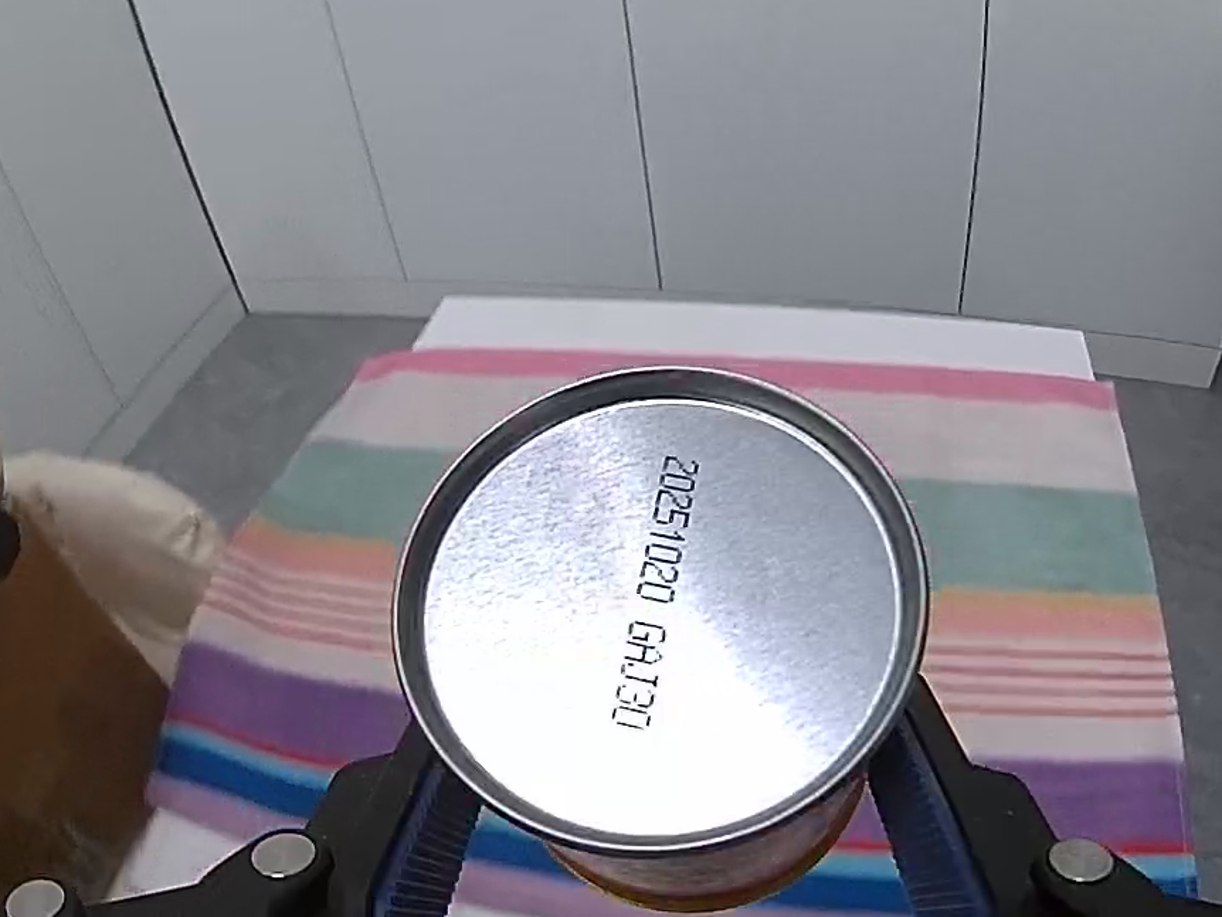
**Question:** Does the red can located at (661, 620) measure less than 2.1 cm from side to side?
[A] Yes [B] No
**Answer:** [B] No

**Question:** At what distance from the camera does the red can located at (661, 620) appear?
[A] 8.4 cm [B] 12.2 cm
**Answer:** [A] 8.4 cm

